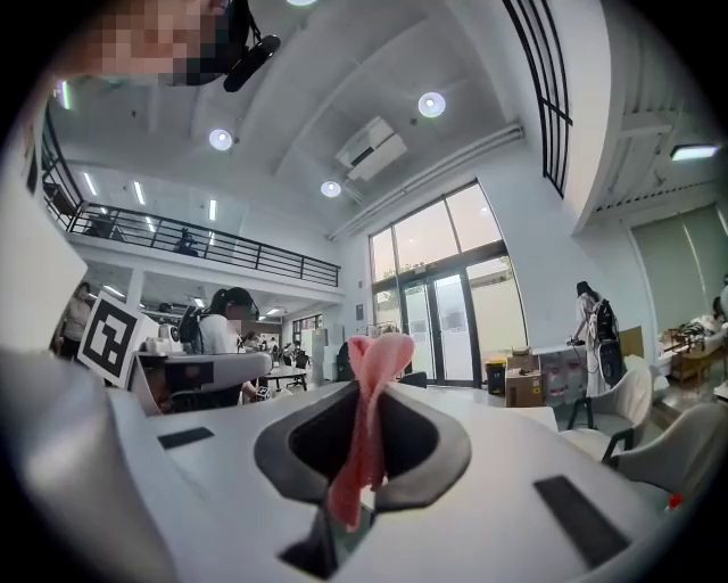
Compare the depth of the spot at (233, 241) and the spot at (383, 182). Which is farther? -> The spot at (383, 182)
Compare the depth of the spot at (495, 265) and the spot at (321, 261). Which is farther? -> The spot at (321, 261)
What's the distance from my viewpoint to the spot at (438, 325)? Give it in meters. -> 3.60 m
More than 7 m between the camera and the spot at (495, 259)? True or false? -> False
Estimate how far from the lens the spot at (465, 306) is. Give it in meters. -> 3.25 m
